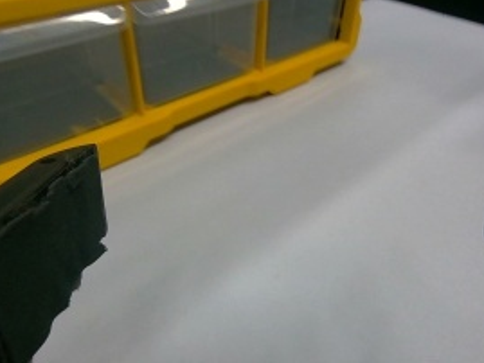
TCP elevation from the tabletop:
109 millimetres
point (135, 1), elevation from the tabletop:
107 millimetres
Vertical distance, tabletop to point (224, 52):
51 millimetres
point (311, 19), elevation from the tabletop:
58 millimetres
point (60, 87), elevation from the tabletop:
62 millimetres
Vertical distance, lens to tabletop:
182 millimetres
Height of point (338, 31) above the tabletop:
36 millimetres
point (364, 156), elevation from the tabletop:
0 millimetres
